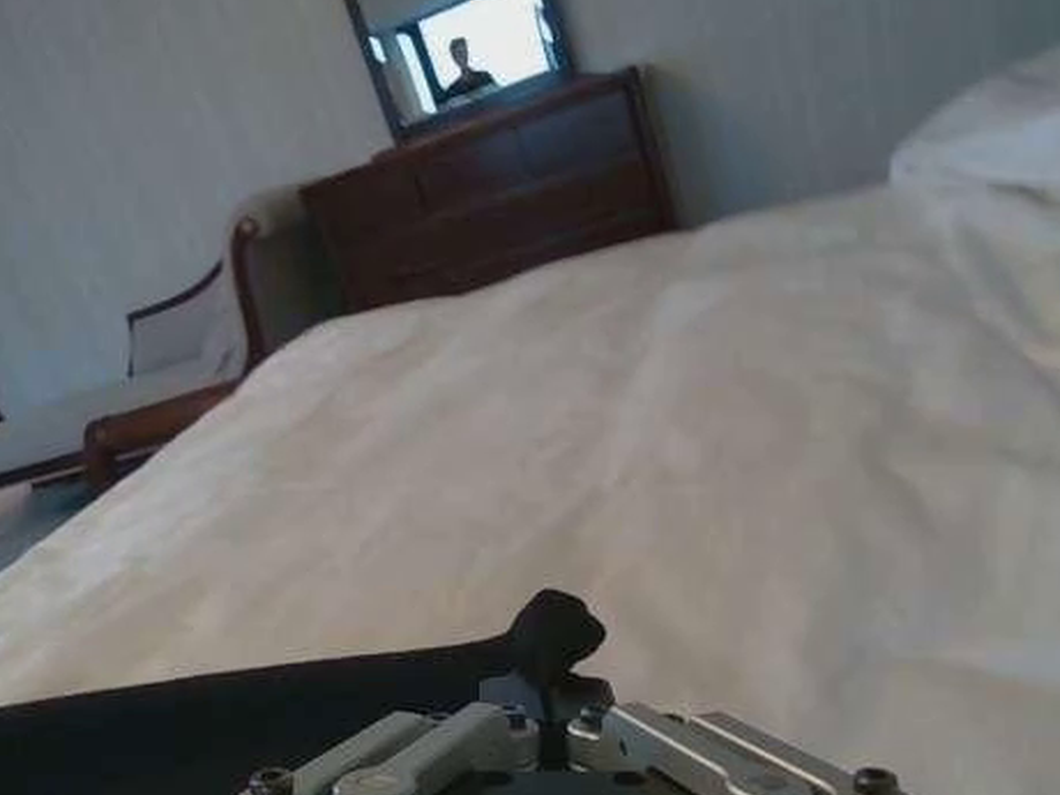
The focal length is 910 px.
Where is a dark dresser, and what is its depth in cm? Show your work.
Pixel: (549, 178)
Edges: (329, 243), (655, 144)
Span in the image = √((655 - 329)² + (243 - 144)²) = 341 px
Actual span ≈ 110.7 cm
Distance from the camera = focal length × actual span / span in the image = 910 × 110.7 / 341 = 295.4 cm
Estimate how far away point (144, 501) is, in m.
0.927
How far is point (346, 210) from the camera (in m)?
2.965
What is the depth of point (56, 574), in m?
0.791
